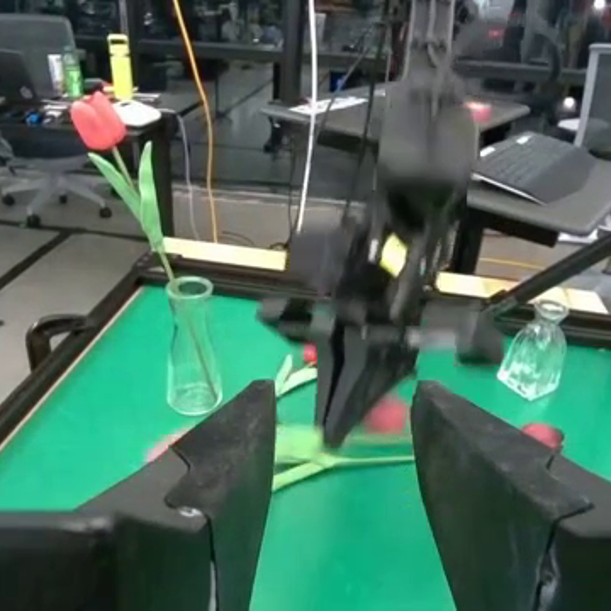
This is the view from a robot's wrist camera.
Compared with the jaws, is the red tulip at 95,119 on the left or the right? Tell me briefly.
Answer:
Left.
How much approach distance remains between the fingertips and the red tulip at 95,119? Tell me briefly.
Answer:
39.5cm from the fingertips.
Should the arm shift up or down, in the image from its camera, to be aimed at the red tulip at 95,119? Tell me briefly.
Answer:
I'd say up.
